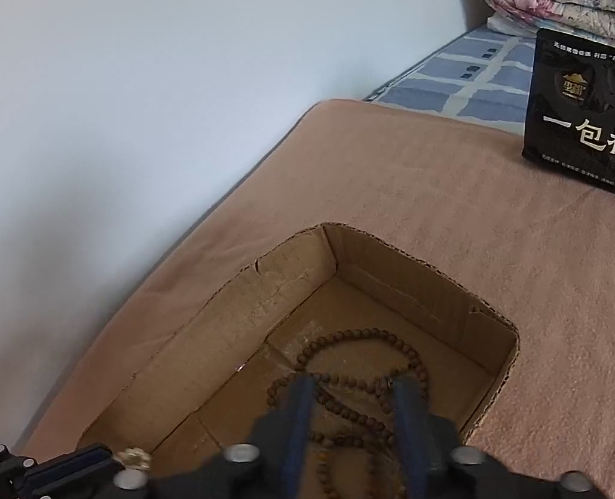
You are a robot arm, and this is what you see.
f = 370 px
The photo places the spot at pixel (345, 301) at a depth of 28.2 centimetres.
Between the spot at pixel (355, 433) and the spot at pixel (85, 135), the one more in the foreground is the spot at pixel (355, 433).
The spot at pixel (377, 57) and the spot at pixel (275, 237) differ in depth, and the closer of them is the spot at pixel (275, 237).
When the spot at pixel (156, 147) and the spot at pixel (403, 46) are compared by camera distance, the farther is the spot at pixel (403, 46).
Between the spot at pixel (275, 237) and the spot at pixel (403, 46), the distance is 52.9 centimetres.
